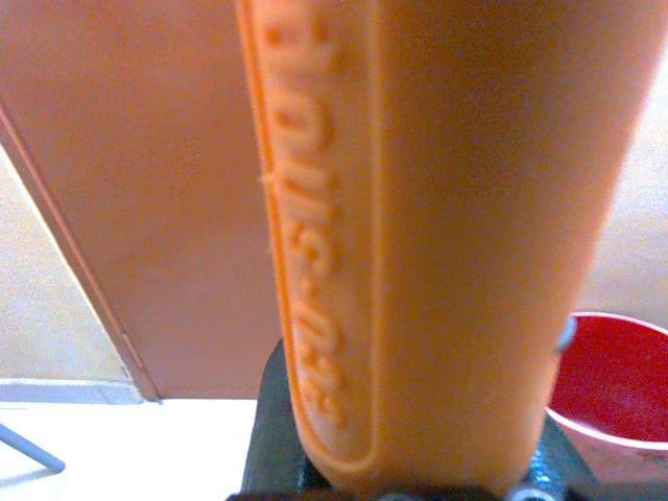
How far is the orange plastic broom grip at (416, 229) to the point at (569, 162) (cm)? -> approx 1.8 centimeters
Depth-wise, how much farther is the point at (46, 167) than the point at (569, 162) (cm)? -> Just about 67.9 centimeters.
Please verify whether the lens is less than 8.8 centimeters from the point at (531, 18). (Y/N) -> Y
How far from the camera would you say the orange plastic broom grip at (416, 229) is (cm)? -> Close to 4.9 centimeters.
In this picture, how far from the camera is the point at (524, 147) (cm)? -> Close to 4.5 centimeters.
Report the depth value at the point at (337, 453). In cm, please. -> Around 6.5 centimeters.
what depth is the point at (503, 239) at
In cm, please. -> I'd estimate 4.9 centimeters.
